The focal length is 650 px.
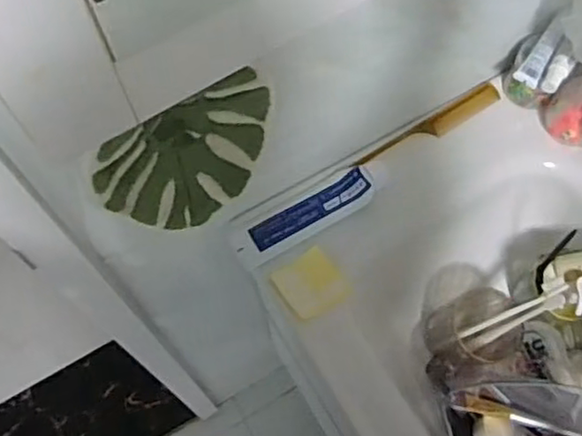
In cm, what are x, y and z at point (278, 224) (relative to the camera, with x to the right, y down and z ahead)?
(-1.3, 0.7, 73.2)

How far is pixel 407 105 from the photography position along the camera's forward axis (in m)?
0.737

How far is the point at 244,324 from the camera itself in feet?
4.787

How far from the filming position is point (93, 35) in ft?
1.099

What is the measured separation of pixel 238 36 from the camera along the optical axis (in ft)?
1.390

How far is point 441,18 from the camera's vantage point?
655 millimetres

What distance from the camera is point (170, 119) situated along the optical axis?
0.497m

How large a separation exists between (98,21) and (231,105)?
20.0cm

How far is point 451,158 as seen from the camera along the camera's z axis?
79.7cm

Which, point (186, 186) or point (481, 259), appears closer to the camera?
point (186, 186)

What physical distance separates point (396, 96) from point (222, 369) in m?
0.927

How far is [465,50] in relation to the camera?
0.764 m

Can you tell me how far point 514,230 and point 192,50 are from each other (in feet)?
1.816

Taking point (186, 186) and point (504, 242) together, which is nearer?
point (186, 186)

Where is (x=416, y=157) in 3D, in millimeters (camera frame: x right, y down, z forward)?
(150, -72, 775)

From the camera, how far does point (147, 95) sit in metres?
0.401

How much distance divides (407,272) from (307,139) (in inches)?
8.38

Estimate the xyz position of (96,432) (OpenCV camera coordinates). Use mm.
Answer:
(-439, 488, 1482)

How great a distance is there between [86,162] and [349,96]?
0.951 ft

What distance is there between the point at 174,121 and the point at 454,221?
0.437 metres
